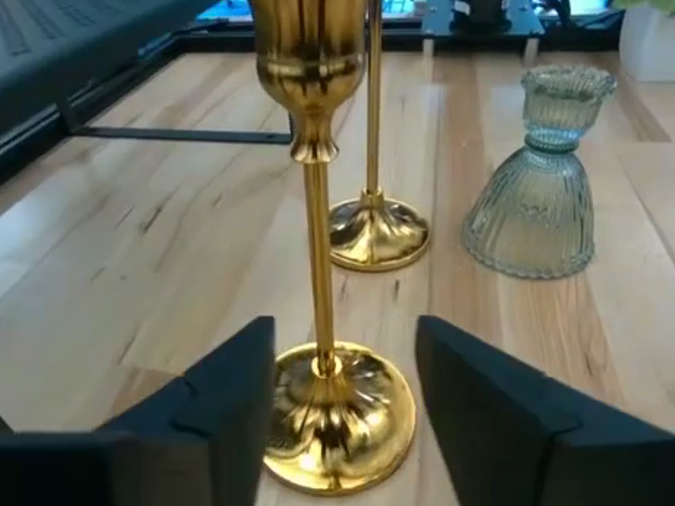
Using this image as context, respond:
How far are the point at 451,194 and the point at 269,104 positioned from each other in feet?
0.74

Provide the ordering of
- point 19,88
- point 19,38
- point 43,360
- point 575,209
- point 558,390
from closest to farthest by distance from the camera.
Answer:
point 558,390
point 19,88
point 19,38
point 43,360
point 575,209

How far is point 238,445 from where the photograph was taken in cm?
7.0

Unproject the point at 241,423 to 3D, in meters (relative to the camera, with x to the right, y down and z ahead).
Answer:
(-0.015, 0.026, 0.071)

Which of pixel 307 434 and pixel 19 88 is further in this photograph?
pixel 307 434

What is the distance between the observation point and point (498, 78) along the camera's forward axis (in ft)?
1.62

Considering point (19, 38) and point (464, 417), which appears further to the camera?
point (19, 38)

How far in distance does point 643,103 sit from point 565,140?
10.42 inches

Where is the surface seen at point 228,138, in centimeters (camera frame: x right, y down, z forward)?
(-9.5, -9.9, 40.5)

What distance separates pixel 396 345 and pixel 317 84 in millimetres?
150

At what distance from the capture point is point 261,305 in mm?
247

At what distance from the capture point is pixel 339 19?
95 mm

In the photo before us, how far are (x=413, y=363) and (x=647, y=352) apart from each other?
0.10 meters

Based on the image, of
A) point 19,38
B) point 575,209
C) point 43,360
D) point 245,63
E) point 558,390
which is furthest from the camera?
point 245,63

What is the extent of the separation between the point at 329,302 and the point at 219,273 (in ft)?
0.43

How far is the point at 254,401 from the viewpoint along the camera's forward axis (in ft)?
0.26

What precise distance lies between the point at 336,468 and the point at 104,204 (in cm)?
25.7

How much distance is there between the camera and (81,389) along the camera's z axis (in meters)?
0.21

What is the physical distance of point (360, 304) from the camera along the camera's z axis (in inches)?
9.69

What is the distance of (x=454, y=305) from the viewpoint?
0.24 m

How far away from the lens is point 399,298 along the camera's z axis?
9.78 inches

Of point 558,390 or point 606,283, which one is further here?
point 606,283

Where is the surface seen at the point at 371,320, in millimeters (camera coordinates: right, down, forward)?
(17, 33, 237)
